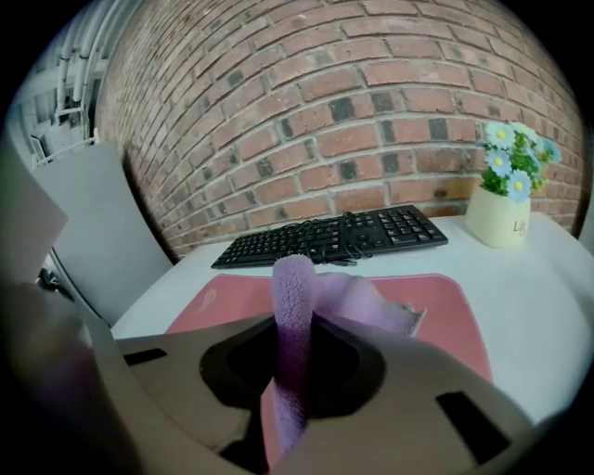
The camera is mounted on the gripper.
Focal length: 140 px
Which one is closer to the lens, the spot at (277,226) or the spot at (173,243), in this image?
the spot at (277,226)
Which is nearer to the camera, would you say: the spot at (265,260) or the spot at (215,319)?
the spot at (215,319)
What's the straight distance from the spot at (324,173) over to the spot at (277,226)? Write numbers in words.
seven inches
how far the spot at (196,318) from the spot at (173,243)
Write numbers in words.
twenty-nine inches
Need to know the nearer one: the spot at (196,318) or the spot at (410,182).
the spot at (196,318)
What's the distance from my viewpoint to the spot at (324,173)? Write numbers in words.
eleven inches
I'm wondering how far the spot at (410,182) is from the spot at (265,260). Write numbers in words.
thirteen inches
